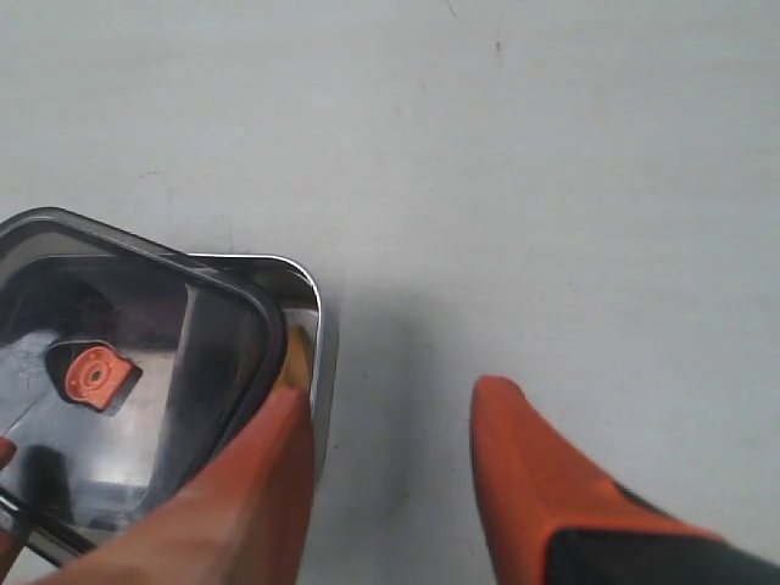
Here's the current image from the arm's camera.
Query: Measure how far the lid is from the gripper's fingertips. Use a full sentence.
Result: Measured at the fingertips, my distance to the lid is 25 centimetres.
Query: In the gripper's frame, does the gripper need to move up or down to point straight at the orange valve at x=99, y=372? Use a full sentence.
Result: For pointing at the orange valve at x=99, y=372, the required vertical shift in the gripper's frame is down.
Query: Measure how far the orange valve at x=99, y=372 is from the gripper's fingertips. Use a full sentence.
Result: Measured at the fingertips, my distance to the orange valve at x=99, y=372 is 26 centimetres.
